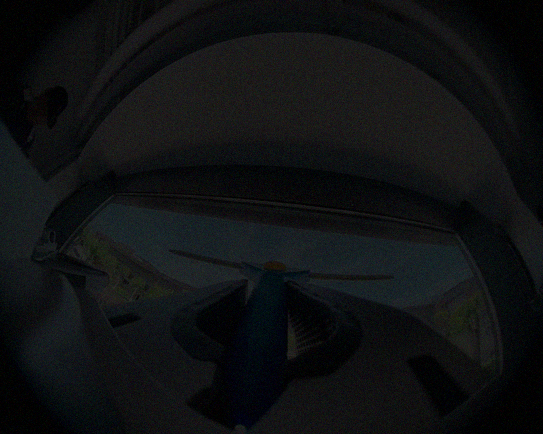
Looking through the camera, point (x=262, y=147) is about 274mm away.
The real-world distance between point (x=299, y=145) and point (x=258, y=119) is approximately 107mm.
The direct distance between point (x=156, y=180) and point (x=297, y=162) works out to 484mm.
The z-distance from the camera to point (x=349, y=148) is 237mm.
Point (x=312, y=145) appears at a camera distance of 252mm.
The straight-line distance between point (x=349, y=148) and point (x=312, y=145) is 84mm.
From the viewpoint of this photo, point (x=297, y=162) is 288mm away.
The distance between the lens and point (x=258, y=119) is 232mm.
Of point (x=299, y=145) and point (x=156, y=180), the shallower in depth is point (x=299, y=145).
